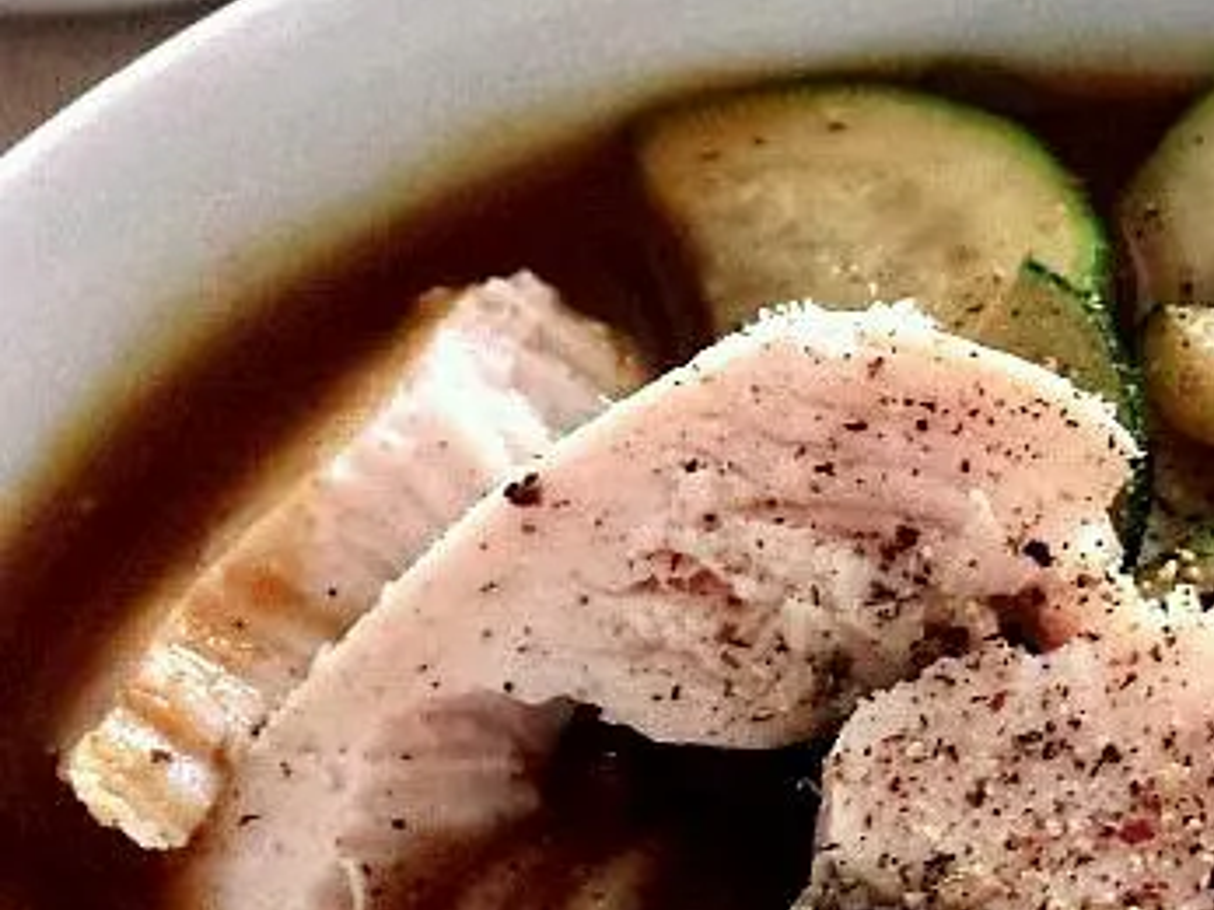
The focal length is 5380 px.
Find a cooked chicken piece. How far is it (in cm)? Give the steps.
Position in the image: (659, 617)
Opposite edges: (180, 904), (1058, 379)
Size in the image = sqrt((1058 - 180)**2 + (904 - 379)**2) = 1023 px
Actual size ~ 7.0 cm
Depth = focal length * actual size / size in the image = 5380 * 7.0 / 1023 = 36.8 cm
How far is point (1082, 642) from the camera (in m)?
0.360
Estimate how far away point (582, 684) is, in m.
0.374
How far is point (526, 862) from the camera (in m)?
0.388
